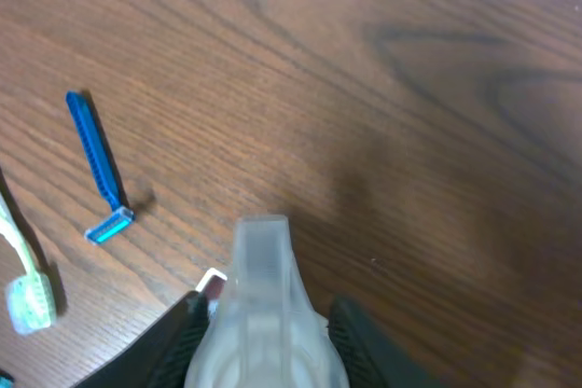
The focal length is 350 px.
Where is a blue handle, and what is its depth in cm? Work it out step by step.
Pixel: (100, 167)
Edge pixels: (73, 92), (116, 210)
Span in the image = sqrt((116 - 73)^2 + (210 - 92)^2) = 126 px
Physical span ≈ 9.5 cm
Depth = focal length * physical span / span in the image = 350 * 9.5 / 126 = 26.4 cm
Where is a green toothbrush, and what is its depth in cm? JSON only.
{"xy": [28, 290], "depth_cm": 22.8}
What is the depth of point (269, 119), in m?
0.258
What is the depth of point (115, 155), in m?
0.259
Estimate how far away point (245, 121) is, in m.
0.259
